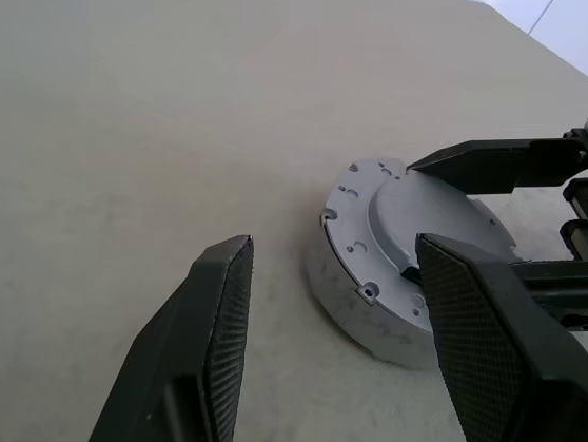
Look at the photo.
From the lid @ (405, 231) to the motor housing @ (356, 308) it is 3.6 cm.
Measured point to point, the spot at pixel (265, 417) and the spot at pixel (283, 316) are 3.9 cm apart.
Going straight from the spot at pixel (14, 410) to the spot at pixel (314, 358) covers 9.5 cm.
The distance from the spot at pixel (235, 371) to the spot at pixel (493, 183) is 15.7 cm.
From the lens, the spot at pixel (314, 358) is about 15.4 cm away.
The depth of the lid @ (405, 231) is 16.2 cm.
